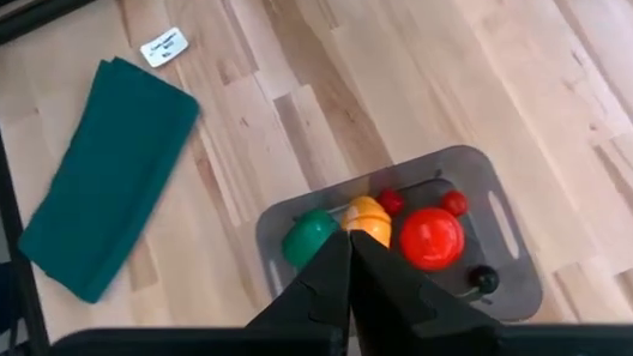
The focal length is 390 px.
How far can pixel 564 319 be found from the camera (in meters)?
0.347

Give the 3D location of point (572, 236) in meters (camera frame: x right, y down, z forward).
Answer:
(0.238, 0.055, 0.359)

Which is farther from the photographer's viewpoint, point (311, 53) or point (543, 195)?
point (311, 53)

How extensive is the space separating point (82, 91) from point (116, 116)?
7.0cm

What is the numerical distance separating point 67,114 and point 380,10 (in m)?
0.379

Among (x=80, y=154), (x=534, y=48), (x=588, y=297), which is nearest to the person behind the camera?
(x=588, y=297)

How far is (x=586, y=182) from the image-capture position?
36.7 cm

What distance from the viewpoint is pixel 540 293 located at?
351 millimetres

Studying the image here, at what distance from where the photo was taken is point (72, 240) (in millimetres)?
409

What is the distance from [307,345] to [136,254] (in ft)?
1.388

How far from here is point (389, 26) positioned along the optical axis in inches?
16.72

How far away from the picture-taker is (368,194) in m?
0.375

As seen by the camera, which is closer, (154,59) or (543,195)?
(543,195)

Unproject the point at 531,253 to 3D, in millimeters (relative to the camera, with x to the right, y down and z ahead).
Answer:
(201, 70, 361)

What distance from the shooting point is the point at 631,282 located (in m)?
0.346

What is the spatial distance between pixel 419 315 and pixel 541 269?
359mm

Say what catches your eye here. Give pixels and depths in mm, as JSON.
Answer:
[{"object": "red ball", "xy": [430, 237], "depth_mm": 332}, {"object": "dark berry", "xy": [484, 279], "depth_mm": 343}]

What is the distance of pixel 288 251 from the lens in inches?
13.81
